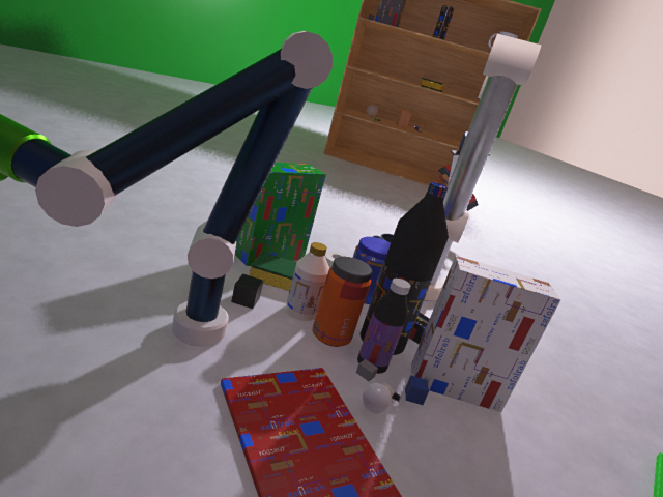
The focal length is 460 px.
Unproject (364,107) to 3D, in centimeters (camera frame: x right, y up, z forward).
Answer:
(16.7, 72.2, 234.4)

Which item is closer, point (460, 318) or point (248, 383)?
point (248, 383)

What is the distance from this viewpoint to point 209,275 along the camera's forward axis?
2.197 ft

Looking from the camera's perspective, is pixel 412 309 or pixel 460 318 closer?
pixel 460 318

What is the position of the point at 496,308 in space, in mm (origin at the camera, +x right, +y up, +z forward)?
(249, -90, 690)

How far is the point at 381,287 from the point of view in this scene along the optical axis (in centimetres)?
79.7

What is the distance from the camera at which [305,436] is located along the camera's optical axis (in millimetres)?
594

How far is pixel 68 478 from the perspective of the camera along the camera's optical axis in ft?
1.560

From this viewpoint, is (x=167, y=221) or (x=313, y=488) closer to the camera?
(x=313, y=488)

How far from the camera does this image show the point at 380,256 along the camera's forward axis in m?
0.926

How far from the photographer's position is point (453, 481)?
60.2 centimetres

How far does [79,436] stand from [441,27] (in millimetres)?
2003

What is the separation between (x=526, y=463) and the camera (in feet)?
2.191

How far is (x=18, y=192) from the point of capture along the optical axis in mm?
1028

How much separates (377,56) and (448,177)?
1.025m

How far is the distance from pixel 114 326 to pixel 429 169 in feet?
6.442

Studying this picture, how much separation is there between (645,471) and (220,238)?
749mm

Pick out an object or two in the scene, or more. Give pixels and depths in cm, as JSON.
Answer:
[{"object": "ball", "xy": [376, 398], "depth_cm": 65.9}, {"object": "jar", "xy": [342, 301], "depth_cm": 76.3}, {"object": "cube", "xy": [247, 291], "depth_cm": 83.3}, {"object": "box", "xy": [282, 213], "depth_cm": 98.2}]
